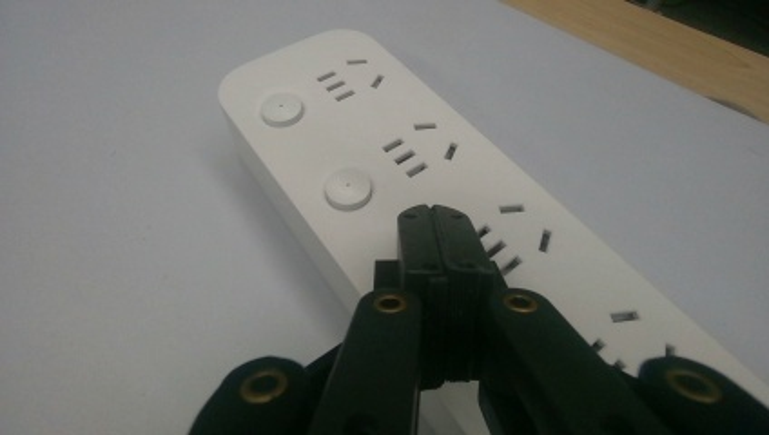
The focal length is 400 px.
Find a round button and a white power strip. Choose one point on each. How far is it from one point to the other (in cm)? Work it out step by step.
Round button: at (349, 185), depth ≈ 11.9 cm
White power strip: at (360, 147), depth ≈ 12.9 cm
Offset across the image ≈ 1.3 cm
Depth offset = 12.9 − 11.9 = 1.0 cm
Distance = √(offset across the image² + depth offset²) = √(1.3² + 1.0²) = 1.6 cm
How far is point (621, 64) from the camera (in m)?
0.204
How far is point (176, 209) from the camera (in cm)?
15.2
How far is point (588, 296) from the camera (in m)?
0.106
